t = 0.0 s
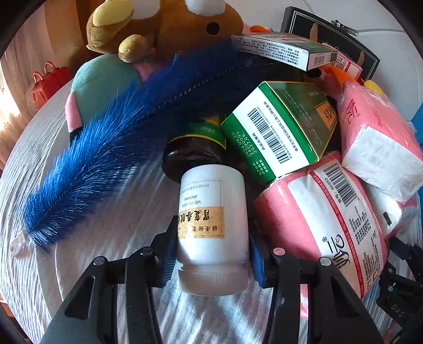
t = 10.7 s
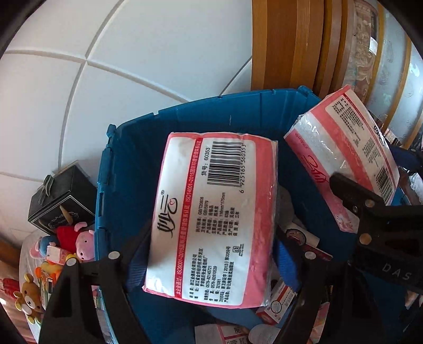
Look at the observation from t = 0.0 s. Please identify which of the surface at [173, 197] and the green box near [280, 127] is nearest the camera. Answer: green box near [280, 127]
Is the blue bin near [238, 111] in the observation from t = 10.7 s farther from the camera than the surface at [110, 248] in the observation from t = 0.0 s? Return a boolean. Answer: true
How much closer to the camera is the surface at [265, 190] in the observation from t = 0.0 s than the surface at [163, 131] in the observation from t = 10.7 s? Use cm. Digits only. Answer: 16.9
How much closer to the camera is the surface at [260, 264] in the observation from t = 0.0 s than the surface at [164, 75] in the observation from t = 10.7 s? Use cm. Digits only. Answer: 27.9
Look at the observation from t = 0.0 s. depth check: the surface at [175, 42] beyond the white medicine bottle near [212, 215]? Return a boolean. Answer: true
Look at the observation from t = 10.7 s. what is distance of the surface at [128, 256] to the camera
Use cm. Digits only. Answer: 6.9
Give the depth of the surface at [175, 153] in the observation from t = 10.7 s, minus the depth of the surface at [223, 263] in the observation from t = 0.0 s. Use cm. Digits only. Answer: 2.4
